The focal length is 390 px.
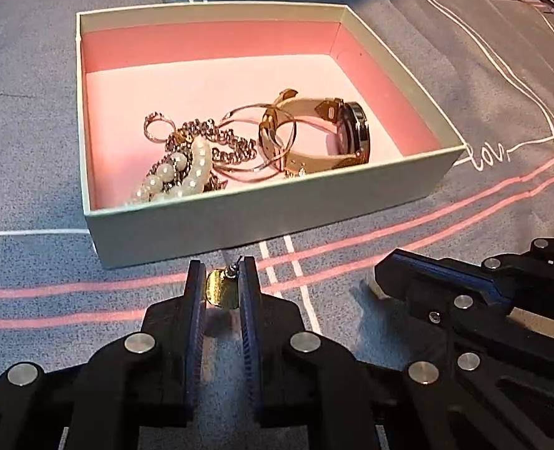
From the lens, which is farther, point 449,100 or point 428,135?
point 449,100

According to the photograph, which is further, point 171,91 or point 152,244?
point 171,91

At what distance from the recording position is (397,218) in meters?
0.219

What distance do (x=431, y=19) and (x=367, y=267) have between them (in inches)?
12.85

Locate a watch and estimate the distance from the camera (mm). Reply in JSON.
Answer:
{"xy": [324, 132], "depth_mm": 242}

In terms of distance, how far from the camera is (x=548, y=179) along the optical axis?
267mm

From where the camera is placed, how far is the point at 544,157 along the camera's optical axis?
0.280 meters

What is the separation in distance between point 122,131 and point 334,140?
0.131m

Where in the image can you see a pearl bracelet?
(174, 175)

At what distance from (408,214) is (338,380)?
166 mm

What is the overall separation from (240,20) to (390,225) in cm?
16.7

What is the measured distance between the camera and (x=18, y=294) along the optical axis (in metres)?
0.142

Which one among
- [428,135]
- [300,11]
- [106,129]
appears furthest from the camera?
[300,11]

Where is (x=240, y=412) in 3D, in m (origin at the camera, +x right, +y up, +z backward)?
(-0.013, -0.078, -0.145)

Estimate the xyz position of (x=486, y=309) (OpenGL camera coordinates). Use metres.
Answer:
(0.070, -0.030, -0.112)

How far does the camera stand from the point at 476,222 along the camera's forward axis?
0.740 feet

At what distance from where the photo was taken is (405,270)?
5.96 inches

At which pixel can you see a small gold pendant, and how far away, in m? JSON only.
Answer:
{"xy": [221, 289], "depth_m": 0.135}

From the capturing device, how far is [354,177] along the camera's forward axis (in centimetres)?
17.1

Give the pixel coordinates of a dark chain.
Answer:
(219, 136)

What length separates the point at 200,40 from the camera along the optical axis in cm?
23.7
